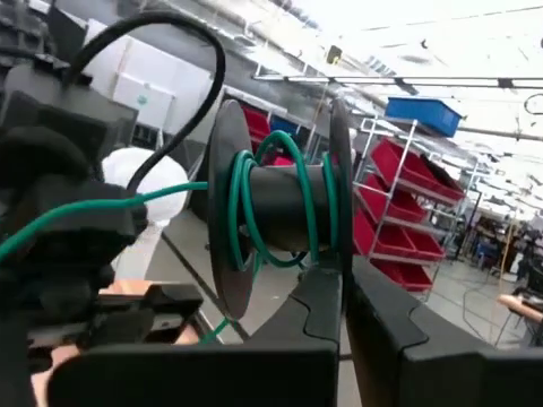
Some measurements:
### Tell me if the spot at (424, 130) is beyond 200 cm from the camera. Answer yes or no.
Yes

### Tell me if the spot at (71, 293) is beyond 12 cm from the camera. Answer yes or no.
Yes

### Tell me if the spool seen at (278, 209) is beyond 20 cm from the camera. Answer yes or no.
No

